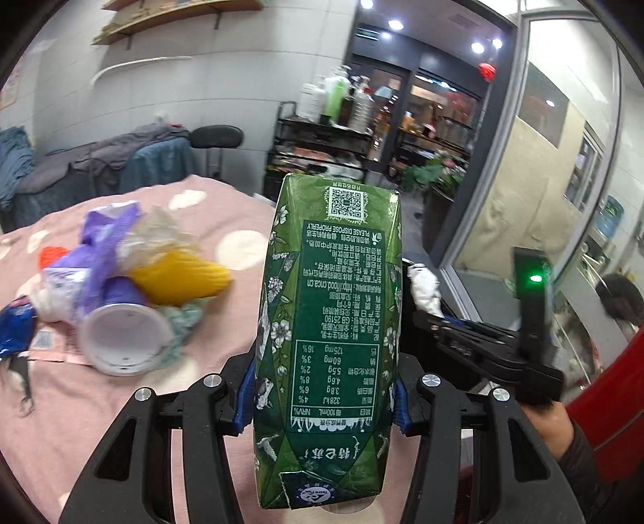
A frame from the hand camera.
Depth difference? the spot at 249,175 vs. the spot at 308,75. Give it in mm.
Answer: 342
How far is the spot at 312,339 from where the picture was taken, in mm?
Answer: 70
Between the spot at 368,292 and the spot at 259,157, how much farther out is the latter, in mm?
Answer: 1194
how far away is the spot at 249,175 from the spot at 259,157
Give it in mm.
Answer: 129
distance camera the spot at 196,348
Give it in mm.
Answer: 197
